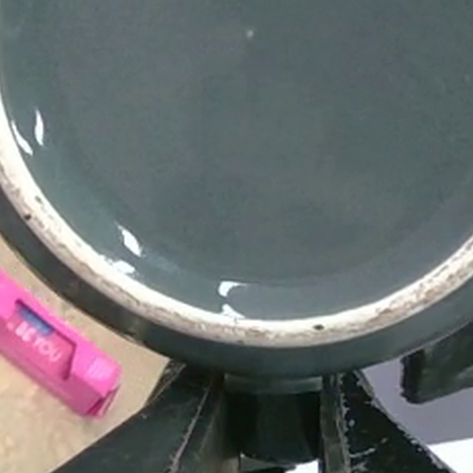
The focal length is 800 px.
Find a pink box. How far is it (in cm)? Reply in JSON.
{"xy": [25, 331], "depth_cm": 63.0}
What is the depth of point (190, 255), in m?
0.101
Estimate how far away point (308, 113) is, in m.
0.096
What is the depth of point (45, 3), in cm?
9.3
